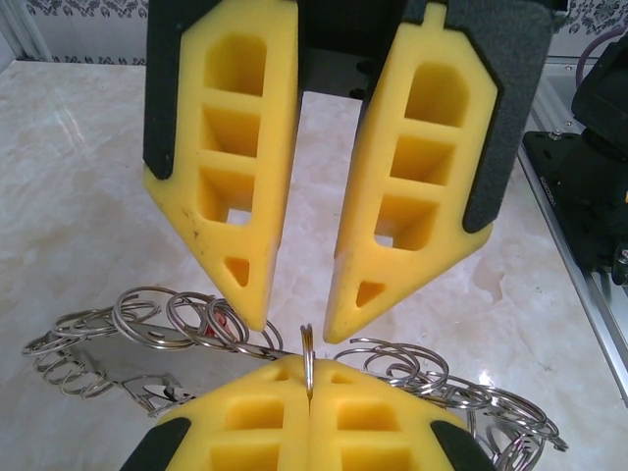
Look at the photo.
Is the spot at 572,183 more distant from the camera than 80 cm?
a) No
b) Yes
a)
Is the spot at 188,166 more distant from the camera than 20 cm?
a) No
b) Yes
a)
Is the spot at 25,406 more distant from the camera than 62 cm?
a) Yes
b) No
b)
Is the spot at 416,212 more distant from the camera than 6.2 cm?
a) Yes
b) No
a)
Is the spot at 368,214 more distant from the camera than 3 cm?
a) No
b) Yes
b)
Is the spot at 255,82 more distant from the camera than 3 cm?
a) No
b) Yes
b)
